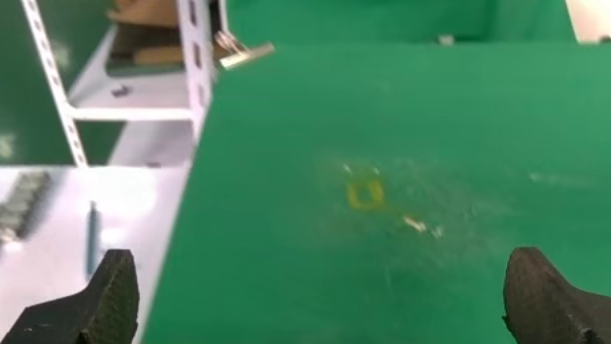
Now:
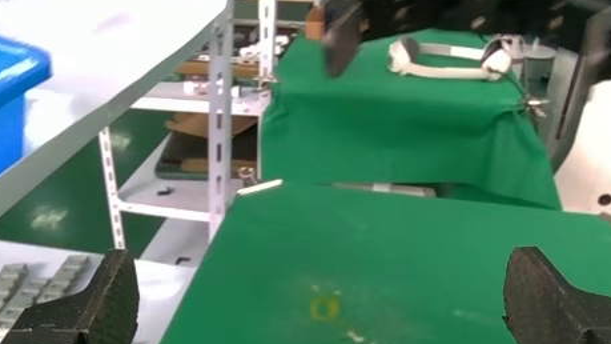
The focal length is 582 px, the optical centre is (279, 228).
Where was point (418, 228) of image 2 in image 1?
[456, 81]
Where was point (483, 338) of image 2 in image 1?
[575, 204]
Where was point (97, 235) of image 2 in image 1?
[51, 148]
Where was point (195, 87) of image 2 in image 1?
out of view
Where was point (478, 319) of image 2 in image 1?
[562, 182]
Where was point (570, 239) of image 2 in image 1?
out of view
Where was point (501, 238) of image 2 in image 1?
[558, 80]
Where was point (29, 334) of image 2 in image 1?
on the gripper
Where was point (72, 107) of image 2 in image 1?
out of view
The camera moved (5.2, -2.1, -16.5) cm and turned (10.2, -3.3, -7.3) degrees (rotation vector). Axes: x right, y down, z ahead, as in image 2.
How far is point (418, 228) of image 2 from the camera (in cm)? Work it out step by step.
Same point in image 1: (456, 81)
Lens distortion: small
With the camera's turn undone = (456, 81) rotated by (-10.2, 3.3, 7.3) degrees = (499, 211)
Parallax in x = 499 - 418 = 81 px
Pixels from centre = 499 - 279 = 220 px
Depth = (focal length * move right - pixels from centre * move ahead) / parallax = (582 * 5.2 - 220 * (-16.5)) / 81 = (3026.4 - (-3630)) / 81 = 6656.4 / 81 = 82.2 cm
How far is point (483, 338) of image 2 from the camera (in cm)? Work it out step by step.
Same point in image 1: (575, 204)
Lens distortion: small
With the camera's turn undone = (575, 204) rotated by (-10.2, 3.3, 7.3) degrees = (617, 351)
Parallax in x = 617 - 483 = 134 px
Pixels from centre = 617 - 279 = 338 px
Depth = (focal length * move right - pixels from centre * move ahead) / parallax = (582 * 5.2 - 338 * (-16.5)) / 134 = (3026.4 - (-5577)) / 134 = 8603.4 / 134 = 64.2 cm
